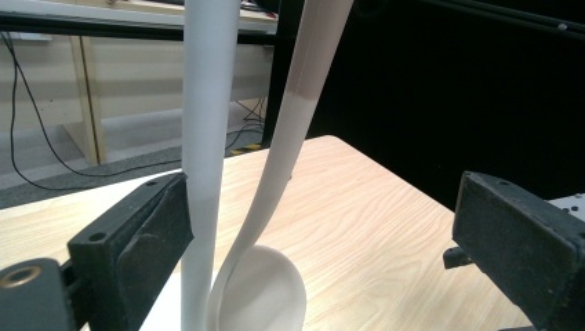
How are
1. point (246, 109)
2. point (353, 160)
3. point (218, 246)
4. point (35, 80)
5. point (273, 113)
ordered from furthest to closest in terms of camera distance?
point (246, 109) > point (273, 113) > point (35, 80) > point (353, 160) > point (218, 246)

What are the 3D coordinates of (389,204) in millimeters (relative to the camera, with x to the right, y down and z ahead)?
(181, 73, 559)

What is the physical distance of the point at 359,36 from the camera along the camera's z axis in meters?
1.35

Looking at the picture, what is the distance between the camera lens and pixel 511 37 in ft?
3.20

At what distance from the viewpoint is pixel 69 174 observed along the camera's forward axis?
1.37 metres

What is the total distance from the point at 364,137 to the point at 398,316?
1.17 m

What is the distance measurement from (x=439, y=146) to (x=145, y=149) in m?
1.43

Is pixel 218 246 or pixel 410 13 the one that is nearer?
pixel 218 246

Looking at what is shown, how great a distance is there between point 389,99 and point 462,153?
0.38 m

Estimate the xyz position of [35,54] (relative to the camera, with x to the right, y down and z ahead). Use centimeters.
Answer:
(-92.7, -40.1, 107.0)

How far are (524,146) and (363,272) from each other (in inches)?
38.02

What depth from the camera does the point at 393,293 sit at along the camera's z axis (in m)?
0.40

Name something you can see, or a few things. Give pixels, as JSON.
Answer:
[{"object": "pole", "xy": [207, 138]}, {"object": "spoon handle", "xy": [297, 117]}]

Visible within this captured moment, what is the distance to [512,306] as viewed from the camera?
1.370ft

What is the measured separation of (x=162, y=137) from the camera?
170.5 centimetres

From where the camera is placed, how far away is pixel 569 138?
3.113ft

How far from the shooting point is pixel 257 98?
2.00 meters

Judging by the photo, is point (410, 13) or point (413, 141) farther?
point (413, 141)
